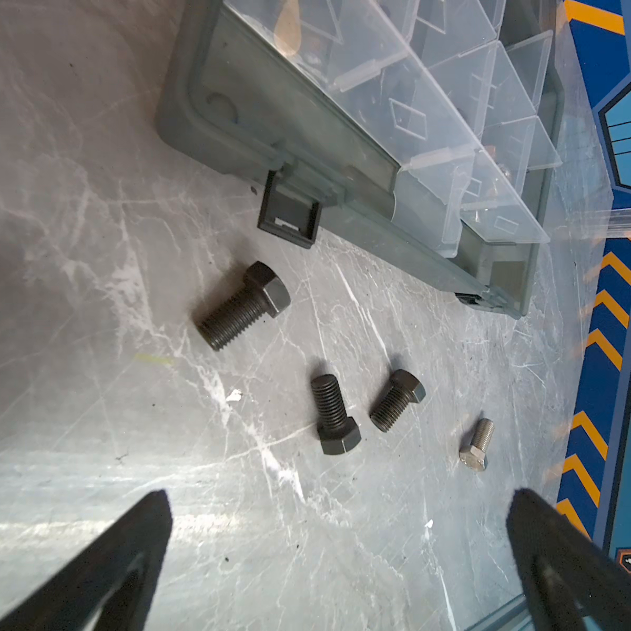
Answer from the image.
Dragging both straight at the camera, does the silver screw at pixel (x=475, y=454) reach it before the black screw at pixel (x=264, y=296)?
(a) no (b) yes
(a)
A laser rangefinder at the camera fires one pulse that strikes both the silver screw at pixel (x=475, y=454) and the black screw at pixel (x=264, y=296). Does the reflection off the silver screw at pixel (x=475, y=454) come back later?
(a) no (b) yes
(b)
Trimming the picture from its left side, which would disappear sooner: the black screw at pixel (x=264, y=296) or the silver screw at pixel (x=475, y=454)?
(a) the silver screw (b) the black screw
(b)
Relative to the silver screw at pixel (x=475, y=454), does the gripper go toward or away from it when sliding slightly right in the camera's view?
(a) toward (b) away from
(a)
